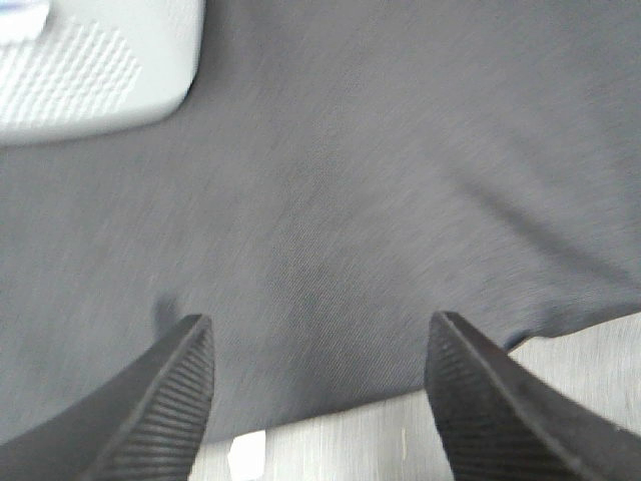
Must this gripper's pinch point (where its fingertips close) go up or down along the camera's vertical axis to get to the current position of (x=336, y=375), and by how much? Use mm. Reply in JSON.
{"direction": "down", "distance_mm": 76}

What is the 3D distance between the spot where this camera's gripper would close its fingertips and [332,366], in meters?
0.233

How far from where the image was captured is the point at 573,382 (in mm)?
336

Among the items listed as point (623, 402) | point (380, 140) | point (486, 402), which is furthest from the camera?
point (380, 140)

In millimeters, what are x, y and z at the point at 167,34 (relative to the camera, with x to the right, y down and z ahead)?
(-111, -135, 366)

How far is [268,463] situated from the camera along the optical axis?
1.050 feet

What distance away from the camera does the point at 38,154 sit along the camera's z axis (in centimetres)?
42.5

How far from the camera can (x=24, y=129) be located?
1.250 feet

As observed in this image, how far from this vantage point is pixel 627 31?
0.475 metres

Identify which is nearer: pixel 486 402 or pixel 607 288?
pixel 486 402

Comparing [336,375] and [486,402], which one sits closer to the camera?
[486,402]

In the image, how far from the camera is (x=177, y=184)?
41.0 centimetres

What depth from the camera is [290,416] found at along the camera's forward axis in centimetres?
32.8

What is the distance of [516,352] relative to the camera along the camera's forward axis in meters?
0.346

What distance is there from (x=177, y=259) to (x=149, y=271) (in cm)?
2.2

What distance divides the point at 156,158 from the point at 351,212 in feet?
0.564

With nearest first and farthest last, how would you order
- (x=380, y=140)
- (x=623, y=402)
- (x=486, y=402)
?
(x=486, y=402), (x=623, y=402), (x=380, y=140)

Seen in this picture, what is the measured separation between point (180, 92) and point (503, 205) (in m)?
0.279

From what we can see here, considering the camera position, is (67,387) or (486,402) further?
(67,387)

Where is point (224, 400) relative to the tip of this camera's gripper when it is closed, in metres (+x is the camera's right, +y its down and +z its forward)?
(-0.063, 0.091, 0.214)

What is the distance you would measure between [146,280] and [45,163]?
0.145m

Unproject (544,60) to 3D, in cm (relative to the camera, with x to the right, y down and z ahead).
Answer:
(20.9, -14.6, 46.2)

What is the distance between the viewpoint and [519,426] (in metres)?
0.073

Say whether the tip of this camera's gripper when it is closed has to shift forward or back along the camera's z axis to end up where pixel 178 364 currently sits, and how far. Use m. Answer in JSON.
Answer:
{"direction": "back", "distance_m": 0.027}

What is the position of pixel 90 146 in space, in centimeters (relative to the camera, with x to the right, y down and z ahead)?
(-19.5, -6.1, 42.5)

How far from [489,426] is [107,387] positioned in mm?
65

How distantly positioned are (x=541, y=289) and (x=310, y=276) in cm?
17.0
